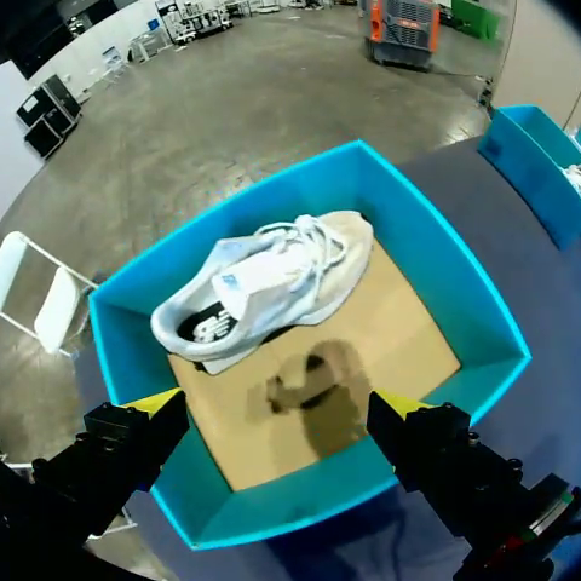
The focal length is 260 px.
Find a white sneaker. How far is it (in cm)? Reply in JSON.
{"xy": [274, 279], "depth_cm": 26.0}
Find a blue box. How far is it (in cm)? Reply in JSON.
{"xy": [346, 178], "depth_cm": 29.0}
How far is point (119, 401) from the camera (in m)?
0.20
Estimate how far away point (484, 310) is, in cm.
19.4
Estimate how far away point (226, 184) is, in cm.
147.9
